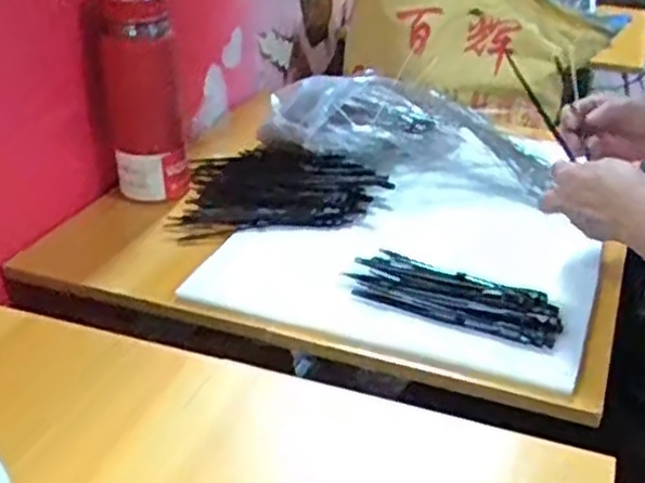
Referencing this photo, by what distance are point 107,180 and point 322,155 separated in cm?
25.4

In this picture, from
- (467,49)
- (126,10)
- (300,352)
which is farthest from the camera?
(467,49)

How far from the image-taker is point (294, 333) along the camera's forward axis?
0.715m

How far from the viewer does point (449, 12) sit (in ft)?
3.935

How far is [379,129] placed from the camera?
0.965 metres

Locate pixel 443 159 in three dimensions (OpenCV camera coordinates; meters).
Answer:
(0.157, -0.106, 1.011)

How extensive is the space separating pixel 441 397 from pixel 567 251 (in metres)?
0.241

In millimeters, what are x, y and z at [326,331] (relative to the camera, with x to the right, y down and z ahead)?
(4, 82, 714)

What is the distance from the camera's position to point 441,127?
3.275 ft

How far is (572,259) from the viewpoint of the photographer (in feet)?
2.638

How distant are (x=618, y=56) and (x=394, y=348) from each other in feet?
4.045

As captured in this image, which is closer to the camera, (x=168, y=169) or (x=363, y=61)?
(x=168, y=169)

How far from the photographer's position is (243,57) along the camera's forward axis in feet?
3.933

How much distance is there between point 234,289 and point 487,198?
13.59 inches

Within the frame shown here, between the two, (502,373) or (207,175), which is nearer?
(502,373)

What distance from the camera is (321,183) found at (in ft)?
2.897

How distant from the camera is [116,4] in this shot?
79.9 cm

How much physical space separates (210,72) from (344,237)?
1.414 feet

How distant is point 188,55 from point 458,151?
38.8 cm

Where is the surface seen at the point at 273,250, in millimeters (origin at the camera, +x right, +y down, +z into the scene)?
(-50, 9, 804)

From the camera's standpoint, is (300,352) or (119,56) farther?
(119,56)

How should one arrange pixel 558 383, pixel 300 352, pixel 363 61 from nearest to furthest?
pixel 558 383 < pixel 300 352 < pixel 363 61

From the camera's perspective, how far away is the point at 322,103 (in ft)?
3.314
